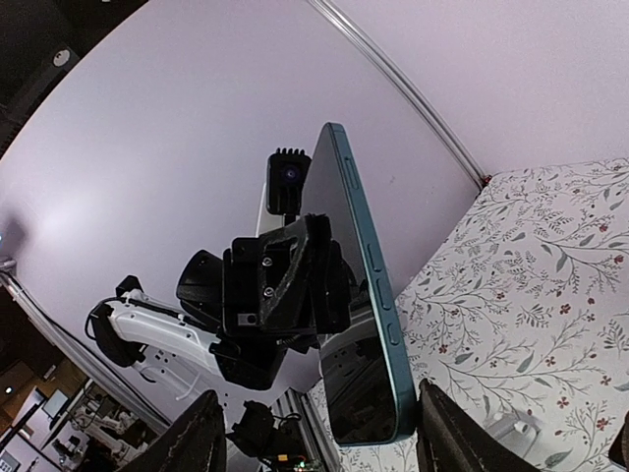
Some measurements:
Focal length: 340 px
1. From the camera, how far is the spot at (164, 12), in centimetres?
63 centimetres.
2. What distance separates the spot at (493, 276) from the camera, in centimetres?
Estimated at 52 centimetres.
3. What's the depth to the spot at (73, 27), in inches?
Close to 72 inches.
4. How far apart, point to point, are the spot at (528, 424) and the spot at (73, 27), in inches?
Around 128 inches.
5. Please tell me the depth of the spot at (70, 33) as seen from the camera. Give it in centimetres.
184 centimetres.
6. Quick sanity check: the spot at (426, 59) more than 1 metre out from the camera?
no
